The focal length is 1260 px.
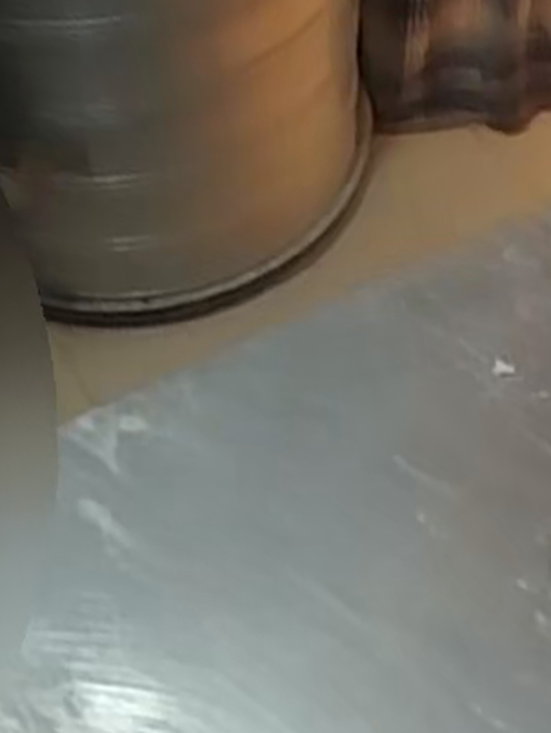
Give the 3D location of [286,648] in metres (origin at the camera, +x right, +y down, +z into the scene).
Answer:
(0.003, 0.092, 0.420)

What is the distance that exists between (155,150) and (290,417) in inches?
34.59

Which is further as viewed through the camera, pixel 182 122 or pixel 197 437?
pixel 182 122

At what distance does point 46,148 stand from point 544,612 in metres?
0.949

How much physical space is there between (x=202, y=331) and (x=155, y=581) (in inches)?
43.35

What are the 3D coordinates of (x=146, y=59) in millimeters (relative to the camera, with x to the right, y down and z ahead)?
(-124, -295, 1199)

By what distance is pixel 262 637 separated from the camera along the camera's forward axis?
16.60 inches

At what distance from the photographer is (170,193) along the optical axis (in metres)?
1.356

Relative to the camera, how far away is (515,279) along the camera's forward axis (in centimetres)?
50.2

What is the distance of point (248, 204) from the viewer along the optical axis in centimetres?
141.5

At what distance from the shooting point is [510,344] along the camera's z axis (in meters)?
0.484

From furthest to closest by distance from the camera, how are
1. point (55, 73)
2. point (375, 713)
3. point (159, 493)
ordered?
point (55, 73) > point (159, 493) > point (375, 713)

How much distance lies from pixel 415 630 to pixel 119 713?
0.100m

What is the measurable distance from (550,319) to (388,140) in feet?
3.846

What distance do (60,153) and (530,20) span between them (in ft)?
2.282

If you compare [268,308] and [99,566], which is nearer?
[99,566]

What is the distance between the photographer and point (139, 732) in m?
0.404

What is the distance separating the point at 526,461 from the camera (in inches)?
17.85

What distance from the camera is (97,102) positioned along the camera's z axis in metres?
1.228

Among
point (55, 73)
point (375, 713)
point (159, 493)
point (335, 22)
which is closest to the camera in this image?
point (375, 713)

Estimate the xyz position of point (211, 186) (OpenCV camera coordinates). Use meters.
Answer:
(-0.069, -0.196, 1.367)

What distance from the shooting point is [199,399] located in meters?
0.470
